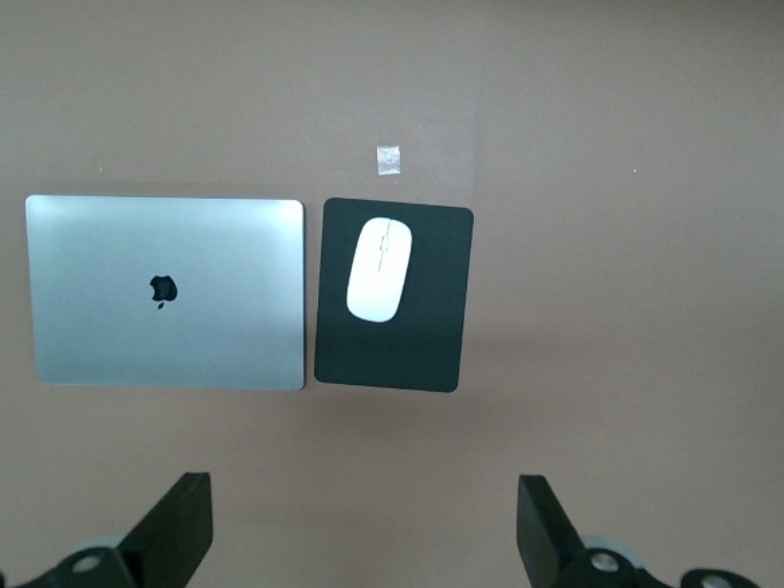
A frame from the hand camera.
[request] How big is the gap between the gripper tips and the white mouse at (381, 261), in centimeters? No need to be exact.
[reply] 42 cm
[request] Under 60 cm from my fingertips to the small pale scrap at (387, 153)?
[reply] Yes
